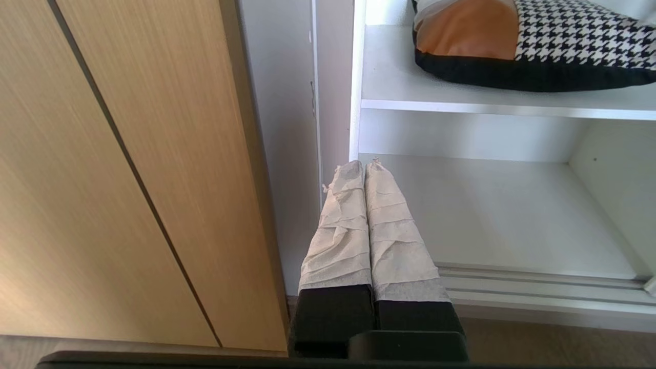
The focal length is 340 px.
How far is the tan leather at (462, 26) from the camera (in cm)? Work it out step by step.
Real size ≈ 16.3 cm
Edges: (418, 24), (518, 30)
Size in pixels = sqrt((518 - 418)^2 + (30 - 24)^2) = 100 px
Depth = focal length * real size / size in pixels = 340 * 16.3 / 100 = 55.4 cm
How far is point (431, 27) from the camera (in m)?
0.569
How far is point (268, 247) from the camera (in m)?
0.461
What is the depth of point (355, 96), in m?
0.450
